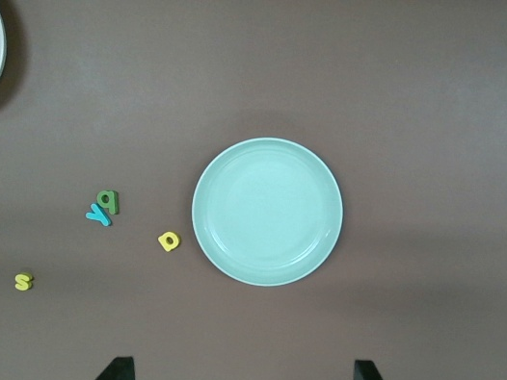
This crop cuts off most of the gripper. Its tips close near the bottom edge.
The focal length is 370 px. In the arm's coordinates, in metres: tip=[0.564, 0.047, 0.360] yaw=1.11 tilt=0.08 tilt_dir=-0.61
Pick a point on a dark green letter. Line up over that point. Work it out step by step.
Dark green letter: pixel (108, 201)
Going straight down, the gripper lands at: (264, 226)
Offset right in the image ≈ -0.213 m
Offset up in the image ≈ 0.038 m
Image right, in the arm's axes = (cos(yaw), sin(yaw)) = (cos(1.11), sin(1.11)) = (0.445, 0.896)
Image up, in the arm's axes = (-sin(yaw), cos(yaw)) = (-0.896, 0.445)
Move = offset right × image right + offset up × image up = -0.213 × (0.445, 0.896) + 0.038 × (-0.896, 0.445) = (-0.129, -0.174) m
New position = tip + move = (0.564, 0.047) + (-0.129, -0.174) = (0.435, -0.127) m
Distance to move = √((-0.129)² + (-0.174)²) = 0.217 m
Lined up before moving (within 0.02 m)? 0.217 ≥ 0.02, so no
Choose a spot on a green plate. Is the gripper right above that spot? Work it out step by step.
Green plate: pixel (267, 212)
Going straight down, the gripper lands at: (264, 226)
Offset right in the image ≈ 0.005 m
Offset up in the image ≈ 0.020 m
Image right, in the arm's axes = (cos(yaw), sin(yaw)) = (cos(1.11), sin(1.11)) = (0.445, 0.896)
Image up, in the arm's axes = (-sin(yaw), cos(yaw)) = (-0.896, 0.445)
Move = offset right × image right + offset up × image up = 0.005 × (0.445, 0.896) + 0.020 × (-0.896, 0.445) = (-0.016, 0.013) m
New position = tip + move = (0.564, 0.047) + (-0.016, 0.013) = (0.548, 0.060) m
Distance to move = √((-0.016)² + 0.013²) = 0.021 m
Lined up (within 0.02 m)? 0.021 ≥ 0.02, so no
